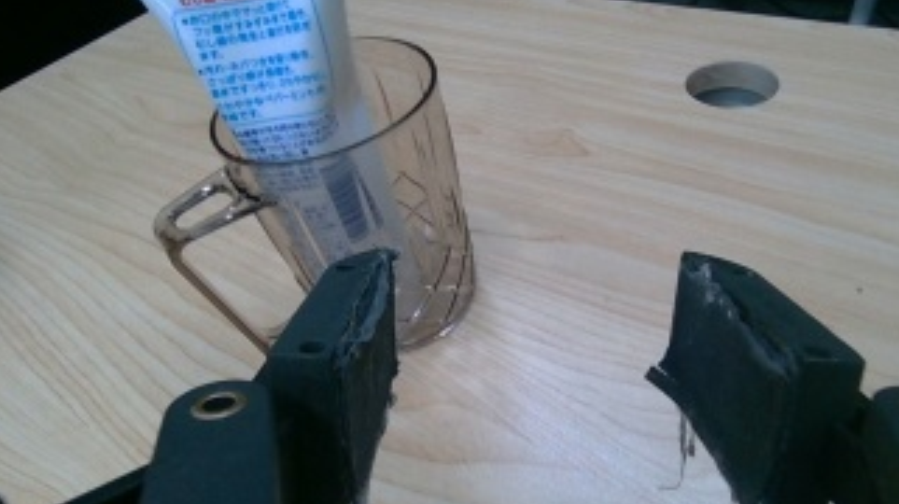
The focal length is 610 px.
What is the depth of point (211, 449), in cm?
6.1
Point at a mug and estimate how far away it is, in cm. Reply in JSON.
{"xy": [373, 200], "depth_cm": 19.3}
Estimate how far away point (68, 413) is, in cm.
25.7
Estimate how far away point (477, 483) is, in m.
0.206
